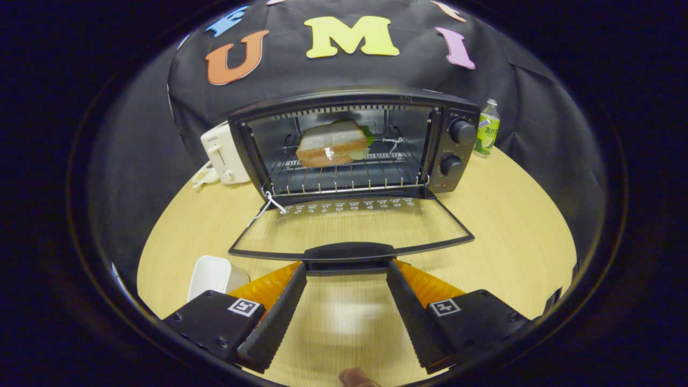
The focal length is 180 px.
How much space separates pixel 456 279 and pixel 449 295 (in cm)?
13.1

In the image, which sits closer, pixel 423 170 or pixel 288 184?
pixel 423 170

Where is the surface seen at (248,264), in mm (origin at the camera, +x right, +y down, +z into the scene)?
(-144, 105, 207)

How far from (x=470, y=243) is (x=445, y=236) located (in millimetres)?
45

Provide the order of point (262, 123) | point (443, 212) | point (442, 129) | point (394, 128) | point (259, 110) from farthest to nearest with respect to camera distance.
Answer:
point (394, 128) → point (443, 212) → point (262, 123) → point (442, 129) → point (259, 110)

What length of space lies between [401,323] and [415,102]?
28.4cm

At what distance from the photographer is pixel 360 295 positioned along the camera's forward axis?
175 millimetres

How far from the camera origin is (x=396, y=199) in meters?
0.288

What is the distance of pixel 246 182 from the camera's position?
0.360m

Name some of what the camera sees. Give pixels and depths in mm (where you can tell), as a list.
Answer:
- white string (272, 201)
- green-labelled bottle (487, 129)
- white dish (213, 275): 144 mm
- wire rack (344, 180)
- black toaster oven (456, 160): 212 mm
- sandwich (331, 142): 223 mm

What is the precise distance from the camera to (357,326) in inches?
5.65

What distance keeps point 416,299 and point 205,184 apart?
21.52 inches

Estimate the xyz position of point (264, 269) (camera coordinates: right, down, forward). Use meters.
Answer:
(-0.113, 0.106, 0.203)

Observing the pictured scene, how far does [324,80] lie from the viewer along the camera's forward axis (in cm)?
47.6

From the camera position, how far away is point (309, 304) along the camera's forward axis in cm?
16.7

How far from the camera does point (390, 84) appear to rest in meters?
0.489

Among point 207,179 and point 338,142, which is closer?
point 338,142

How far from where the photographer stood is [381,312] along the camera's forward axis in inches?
6.13
